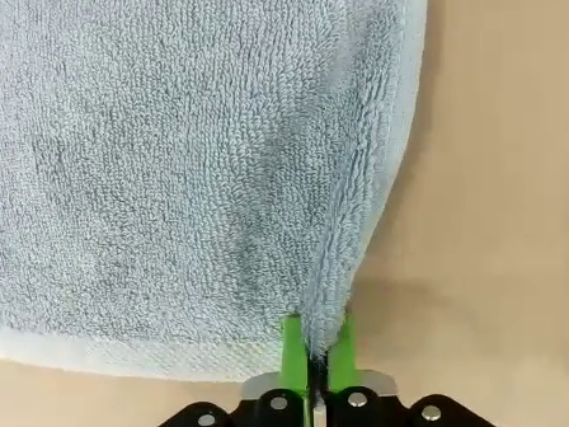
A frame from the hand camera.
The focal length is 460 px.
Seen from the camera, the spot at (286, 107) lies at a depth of 12.9 centimeters.
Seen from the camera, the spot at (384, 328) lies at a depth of 15.3 centimeters.
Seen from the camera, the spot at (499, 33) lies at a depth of 11.4 centimeters.
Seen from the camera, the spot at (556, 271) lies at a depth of 13.7 centimeters.
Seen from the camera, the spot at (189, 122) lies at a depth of 13.6 centimeters.
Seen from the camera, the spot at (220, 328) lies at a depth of 16.1 centimeters.
